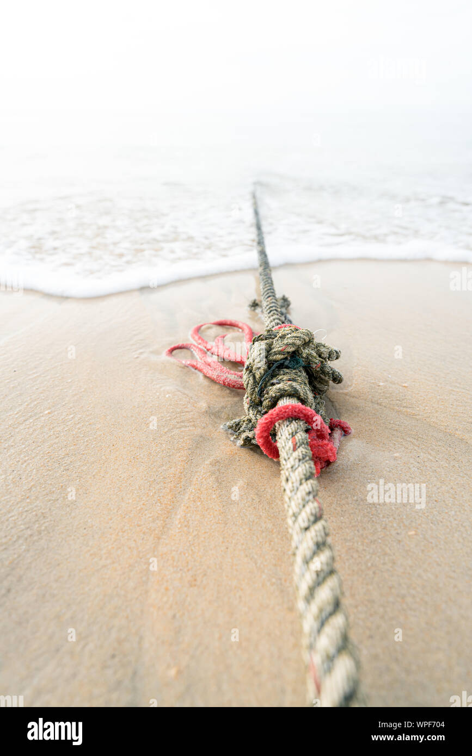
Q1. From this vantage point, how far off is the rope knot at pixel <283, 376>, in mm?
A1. 705 millimeters.

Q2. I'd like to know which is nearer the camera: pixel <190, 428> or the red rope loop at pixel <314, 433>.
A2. The red rope loop at pixel <314, 433>.

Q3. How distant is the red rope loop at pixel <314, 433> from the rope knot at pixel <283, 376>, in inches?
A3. 3.8 inches.

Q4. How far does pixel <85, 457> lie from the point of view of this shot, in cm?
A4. 72.1 centimeters.

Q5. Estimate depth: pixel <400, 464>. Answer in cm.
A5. 70.3 centimeters.

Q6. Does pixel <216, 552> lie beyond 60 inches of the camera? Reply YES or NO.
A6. NO.

